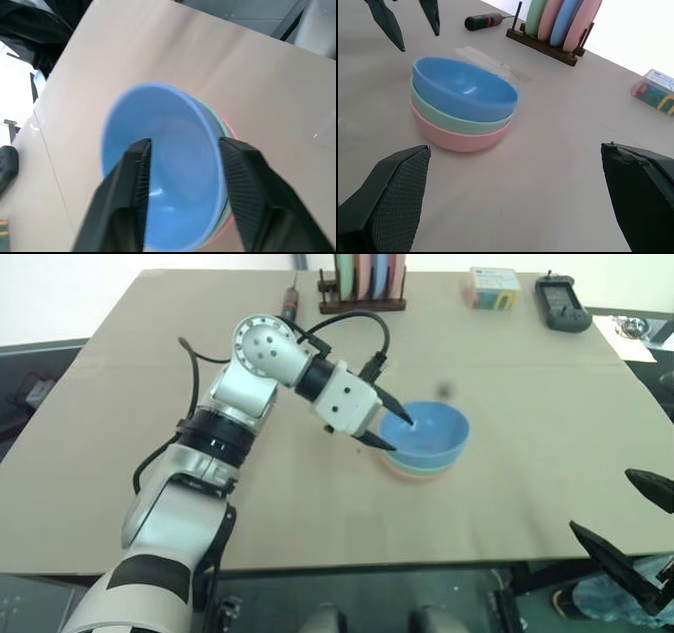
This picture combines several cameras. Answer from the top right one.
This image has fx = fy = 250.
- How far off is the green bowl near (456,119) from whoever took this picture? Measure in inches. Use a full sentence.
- Seen from the camera, the green bowl near (456,119) lies at a depth of 10.6 in.
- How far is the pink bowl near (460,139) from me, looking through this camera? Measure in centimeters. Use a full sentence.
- Seen from the camera, the pink bowl near (460,139) lies at a depth of 28.9 cm.
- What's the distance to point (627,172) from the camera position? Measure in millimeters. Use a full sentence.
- The depth of point (627,172) is 81 mm.
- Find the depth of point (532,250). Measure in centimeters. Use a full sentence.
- The depth of point (532,250) is 25.2 cm.
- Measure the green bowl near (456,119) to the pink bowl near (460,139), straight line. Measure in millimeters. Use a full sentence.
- Measured in 3D, the distance from the green bowl near (456,119) to the pink bowl near (460,139) is 30 mm.
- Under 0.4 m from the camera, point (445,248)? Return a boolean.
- true
